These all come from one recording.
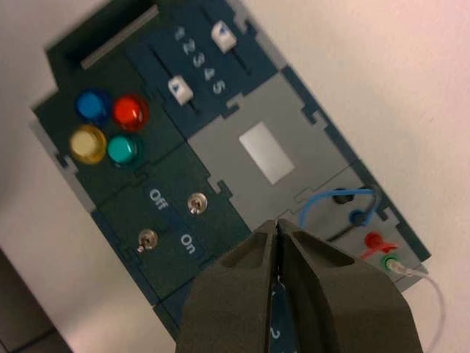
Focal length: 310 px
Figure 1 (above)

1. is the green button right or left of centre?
Left
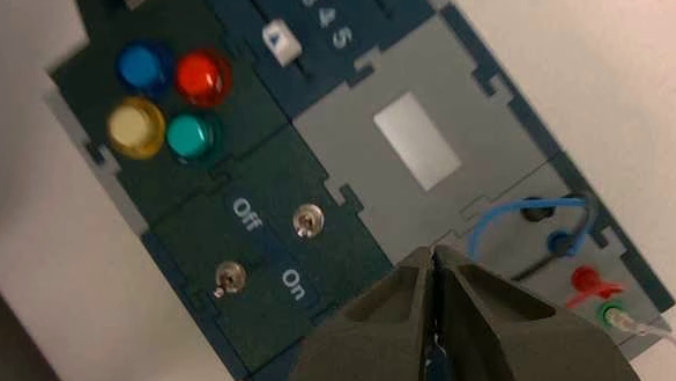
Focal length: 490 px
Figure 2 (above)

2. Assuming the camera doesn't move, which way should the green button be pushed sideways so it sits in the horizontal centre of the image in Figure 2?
Right
